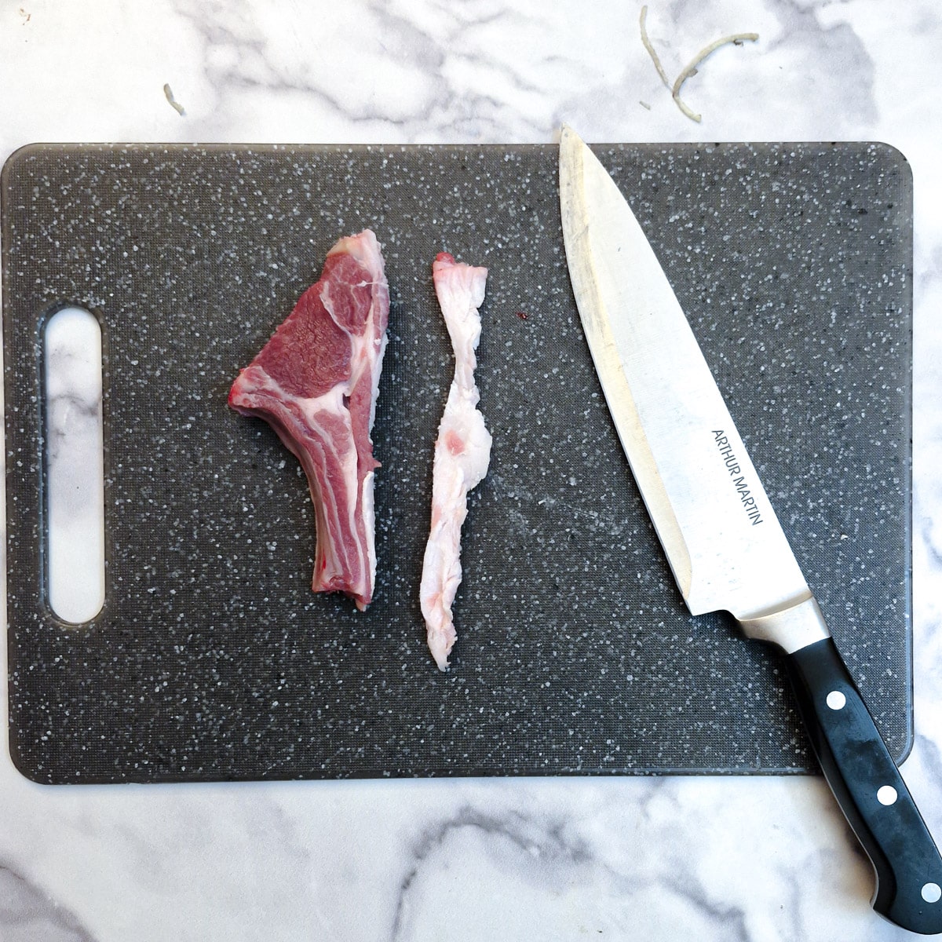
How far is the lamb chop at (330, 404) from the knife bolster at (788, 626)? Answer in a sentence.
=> The estimated distance from the knife bolster at (788, 626) to the lamb chop at (330, 404) is 19.2 cm.
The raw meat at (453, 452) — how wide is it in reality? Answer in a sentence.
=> To grasp the raw meat at (453, 452), the gripper must open about 2.1 cm.
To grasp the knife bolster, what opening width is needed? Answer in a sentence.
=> From the image, the width of the knife bolster is estimated at 1.7 cm.
